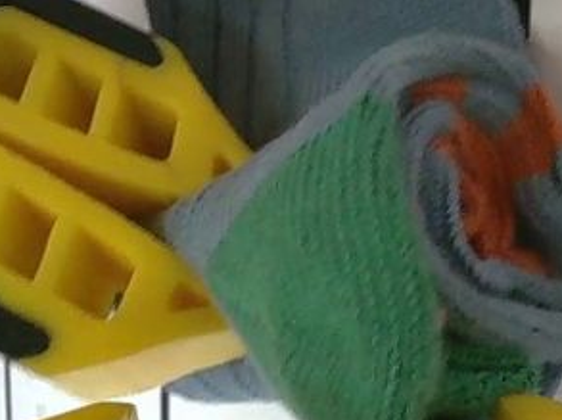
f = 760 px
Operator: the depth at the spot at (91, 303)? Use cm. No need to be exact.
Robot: approx. 11 cm
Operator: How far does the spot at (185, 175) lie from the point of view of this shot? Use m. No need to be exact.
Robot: approx. 0.12 m
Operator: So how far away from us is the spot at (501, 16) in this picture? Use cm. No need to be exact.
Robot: approx. 12 cm
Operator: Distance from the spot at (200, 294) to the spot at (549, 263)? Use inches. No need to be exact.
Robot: approx. 2 in
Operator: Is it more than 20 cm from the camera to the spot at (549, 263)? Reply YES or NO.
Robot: NO
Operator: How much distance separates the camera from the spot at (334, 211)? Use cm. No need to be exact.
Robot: approx. 9 cm
